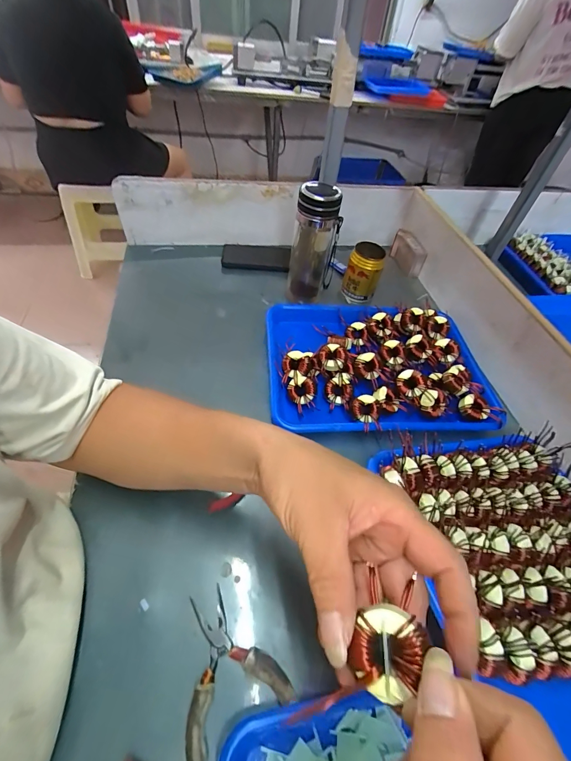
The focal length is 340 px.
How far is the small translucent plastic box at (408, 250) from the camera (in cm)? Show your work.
Opposite edges: (415, 237), (401, 270)
True span ~ 7.8 cm
Apparent span = sqrt((415 - 401)**2 + (270 - 237)**2) = 36 px
Depth = focal length * true span / apparent span = 340 * 7.8 / 36 = 73.7 cm
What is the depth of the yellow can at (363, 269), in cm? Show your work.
Opposite edges: (372, 242), (354, 303)
True span ~ 12.0 cm
Apparent span = sqrt((372 - 354)**2 + (303 - 242)**2) = 64 px
Depth = focal length * true span / apparent span = 340 * 12.0 / 64 = 63.8 cm
